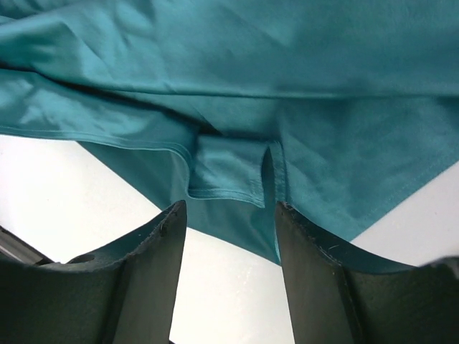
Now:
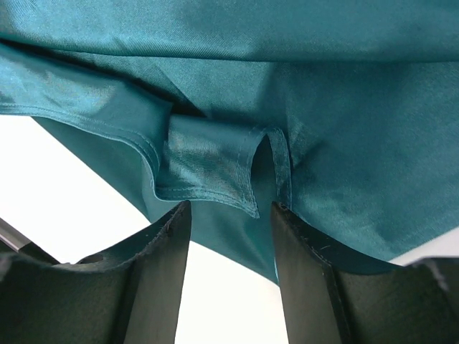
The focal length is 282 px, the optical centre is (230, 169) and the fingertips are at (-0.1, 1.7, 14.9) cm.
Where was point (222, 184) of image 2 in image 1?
[236, 184]
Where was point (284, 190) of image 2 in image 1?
[280, 187]
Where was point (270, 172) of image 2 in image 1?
[271, 174]
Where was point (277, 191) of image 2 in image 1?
[275, 188]
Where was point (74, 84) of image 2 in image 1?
[121, 114]
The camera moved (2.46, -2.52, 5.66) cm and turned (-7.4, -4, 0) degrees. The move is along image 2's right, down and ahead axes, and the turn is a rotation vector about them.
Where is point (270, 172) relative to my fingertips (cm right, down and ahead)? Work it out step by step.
Match in image 1: (271, 174)
Lens distortion: small
With the camera's turn undone = (271, 174) rotated by (7.4, 4, 0) degrees = (292, 137)
Shift in y = 137 - 172 = -35 px
Pixels from centre = 137 - 169 = -32 px
Depth = (focal length × move down - pixels from centre × move ahead) / shift = (282 × (-2.52) - (-32) × 5.66) / (-35) = (-710.64 - (-181.12)) / (-35) = -529.52 / (-35) = 15.1 cm
Right of the camera = (x - centre x) × depth / focal length = (270 - 230) × 15.1 / 282 = 2.1 cm
Down from the camera = (y - centre y) × depth / focal length = (172 - 169) × 15.1 / 282 = 0.2 cm
Offset = (right, down, depth) - fingertips = (2.1, 0.2, 15.1) - (-0.1, 1.7, 14.9) = (2.2, -1.5, 0.2) cm
Is that point where the fingertips would close? maybe
